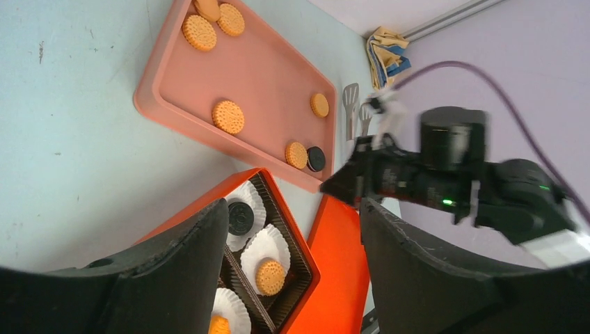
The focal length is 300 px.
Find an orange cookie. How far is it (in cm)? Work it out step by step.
Position in the image: (271, 271)
Edges: (270, 260), (270, 295)
Span in pixels = 295 - 260 = 35 px
Real span ≈ 4.8 cm
Distance from the camera = focal length · real span / span in pixels = 300 · 4.8 / 35 = 41.1 cm
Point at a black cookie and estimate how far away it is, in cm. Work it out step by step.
Position in the image: (240, 210)
Edges: (241, 202), (241, 235)
Span in pixels = 235 - 202 = 33 px
Real span ≈ 4.6 cm
Distance from the camera = focal length · real span / span in pixels = 300 · 4.6 / 33 = 41.8 cm
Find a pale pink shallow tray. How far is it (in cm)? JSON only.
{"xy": [252, 72], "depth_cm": 48.0}
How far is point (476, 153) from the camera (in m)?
0.312
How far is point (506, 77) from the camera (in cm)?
73.1
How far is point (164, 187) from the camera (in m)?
0.354
